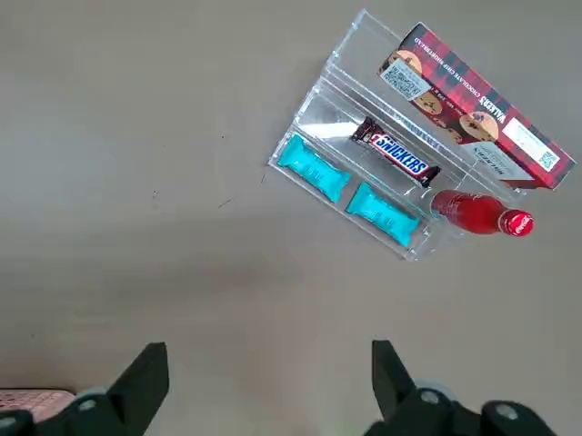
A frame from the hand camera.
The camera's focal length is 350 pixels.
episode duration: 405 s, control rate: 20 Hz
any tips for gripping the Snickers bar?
Grip lightly so it isn't crushed.
what's the forward distance to the look-alike red bottle at (482, 217) from the fingertips along the approach axis
Answer in cm.
Approximately 27.0 centimetres.
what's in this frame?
A clear divided tray on a plain grayish surface holds a Snickers bar, two turquoise packets, a red bottle and a plaid cookie box, with dark gripper jaws at the bottom edge.
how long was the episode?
405 s
As viewed from the wrist camera, by how much is the look-alike red bottle at (482, 217) above or below the gripper's line (cm)?
Up: 2.6 centimetres.
